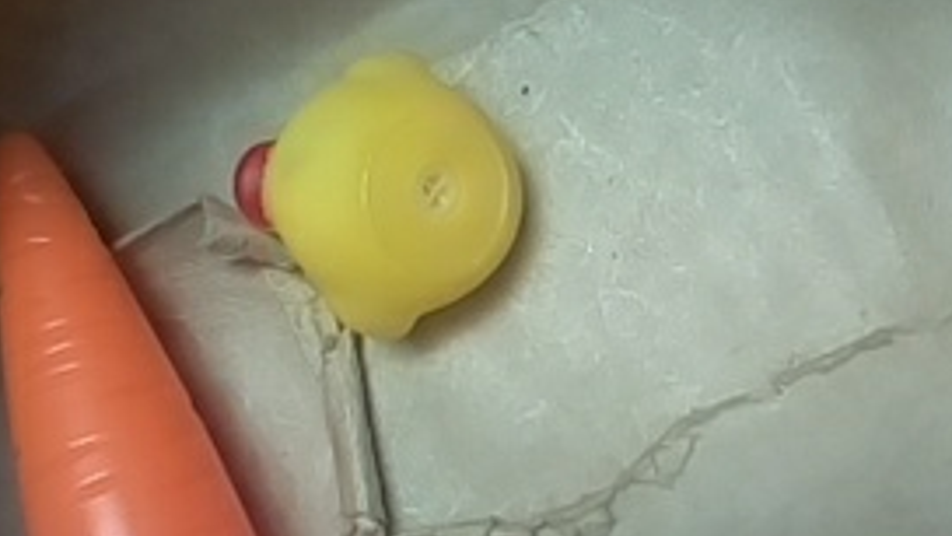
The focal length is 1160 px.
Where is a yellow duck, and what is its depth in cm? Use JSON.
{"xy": [397, 190], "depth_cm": 14.1}
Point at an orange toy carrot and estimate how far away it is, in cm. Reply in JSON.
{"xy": [145, 467], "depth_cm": 13.8}
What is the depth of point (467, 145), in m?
0.146
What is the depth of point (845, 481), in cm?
14.9
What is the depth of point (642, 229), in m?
0.157
